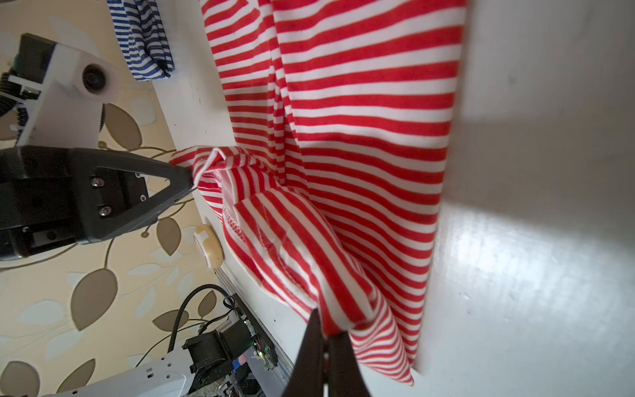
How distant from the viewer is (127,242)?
1.953ft

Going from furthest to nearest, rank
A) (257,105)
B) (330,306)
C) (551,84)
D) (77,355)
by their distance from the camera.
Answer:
(77,355)
(257,105)
(330,306)
(551,84)

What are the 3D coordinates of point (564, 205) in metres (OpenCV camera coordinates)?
(0.077, 0.004, 0.071)

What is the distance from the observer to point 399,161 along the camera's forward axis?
0.101 metres

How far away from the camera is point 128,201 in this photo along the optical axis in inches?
7.96

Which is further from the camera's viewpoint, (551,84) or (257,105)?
(257,105)

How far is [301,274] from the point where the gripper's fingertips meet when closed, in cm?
2.0

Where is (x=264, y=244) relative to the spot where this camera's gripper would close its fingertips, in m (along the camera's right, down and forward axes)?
(-0.031, -0.025, 0.023)

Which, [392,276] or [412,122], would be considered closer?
[412,122]

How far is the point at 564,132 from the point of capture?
0.215ft

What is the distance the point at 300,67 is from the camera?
0.394 feet

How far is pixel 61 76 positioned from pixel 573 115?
0.303 metres

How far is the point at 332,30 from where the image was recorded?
10.0 cm

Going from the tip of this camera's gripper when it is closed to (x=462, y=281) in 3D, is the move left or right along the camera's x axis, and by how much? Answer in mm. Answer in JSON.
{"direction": "right", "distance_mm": 68}

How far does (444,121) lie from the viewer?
8.5 centimetres

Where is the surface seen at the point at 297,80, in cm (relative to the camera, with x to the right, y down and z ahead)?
(-1.5, -6.0, 12.5)

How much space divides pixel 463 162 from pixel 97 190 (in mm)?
262

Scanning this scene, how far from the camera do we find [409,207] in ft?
0.350

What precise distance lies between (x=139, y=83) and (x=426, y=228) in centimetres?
72.5

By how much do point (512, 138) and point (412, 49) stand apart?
0.045 m

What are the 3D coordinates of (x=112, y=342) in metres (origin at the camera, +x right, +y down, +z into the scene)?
(-0.594, 0.390, 0.619)

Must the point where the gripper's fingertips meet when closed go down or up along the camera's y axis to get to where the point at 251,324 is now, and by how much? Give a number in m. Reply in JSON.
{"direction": "down", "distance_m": 0.235}

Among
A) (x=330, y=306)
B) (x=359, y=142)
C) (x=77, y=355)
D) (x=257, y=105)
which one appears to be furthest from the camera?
(x=77, y=355)

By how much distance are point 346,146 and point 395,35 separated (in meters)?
0.050

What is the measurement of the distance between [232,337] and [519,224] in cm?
57.6

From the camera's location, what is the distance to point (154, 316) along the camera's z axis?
2.221 ft
